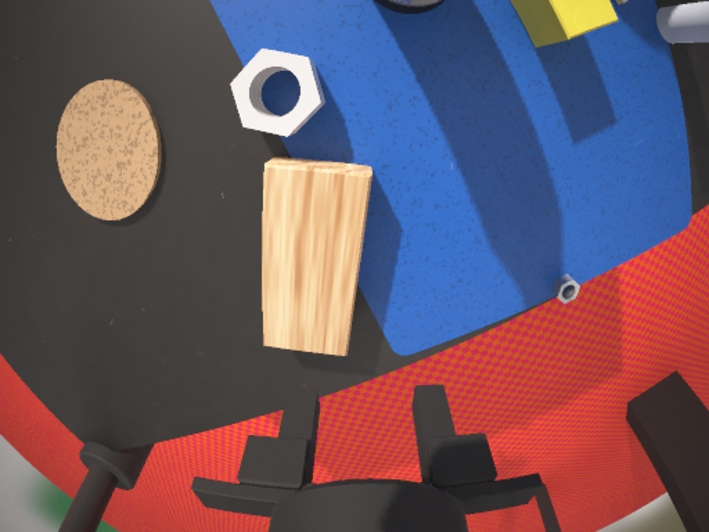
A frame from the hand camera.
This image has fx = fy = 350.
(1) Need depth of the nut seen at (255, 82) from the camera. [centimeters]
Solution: About 14.5 centimeters.
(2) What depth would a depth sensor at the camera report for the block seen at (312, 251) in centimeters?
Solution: About 17.2 centimeters.
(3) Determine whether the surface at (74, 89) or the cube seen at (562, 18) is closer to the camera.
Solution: The cube seen at (562, 18).
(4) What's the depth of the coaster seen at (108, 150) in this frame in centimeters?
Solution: About 16.8 centimeters.
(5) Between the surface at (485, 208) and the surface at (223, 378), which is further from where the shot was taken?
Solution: The surface at (223, 378).
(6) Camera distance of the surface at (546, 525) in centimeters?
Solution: About 137.3 centimeters.
